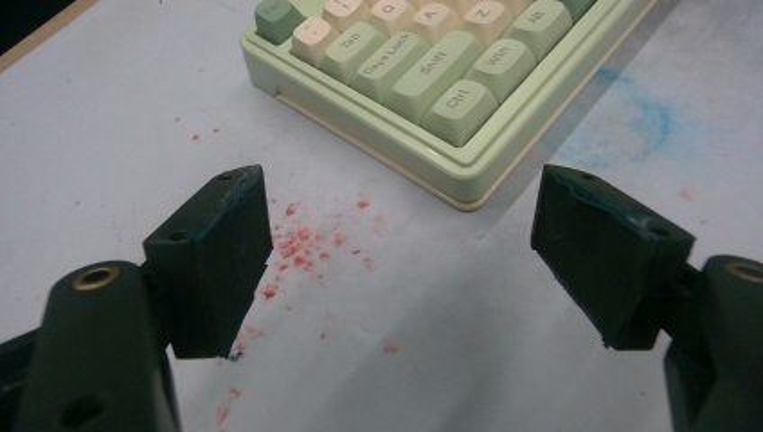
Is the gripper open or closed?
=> The gripper is open.
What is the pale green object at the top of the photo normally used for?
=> Typing on a computer
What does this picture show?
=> Two dark gripper fingers are held apart over a white surface with red and blue marks, with part of a pale green and cream keyboard beyond them.
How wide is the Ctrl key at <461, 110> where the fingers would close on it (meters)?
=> 0.022 metres
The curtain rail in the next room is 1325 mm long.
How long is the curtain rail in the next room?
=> The curtain rail is 1325 mm long.
